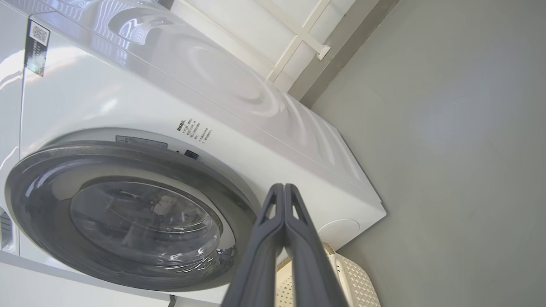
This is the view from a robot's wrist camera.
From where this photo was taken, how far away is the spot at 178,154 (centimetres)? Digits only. 32.0
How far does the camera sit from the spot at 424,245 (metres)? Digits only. 0.399
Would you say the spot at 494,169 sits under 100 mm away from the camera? no
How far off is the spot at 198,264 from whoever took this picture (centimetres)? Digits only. 51.4
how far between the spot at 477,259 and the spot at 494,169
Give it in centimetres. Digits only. 15.3
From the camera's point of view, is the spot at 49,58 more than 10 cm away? yes
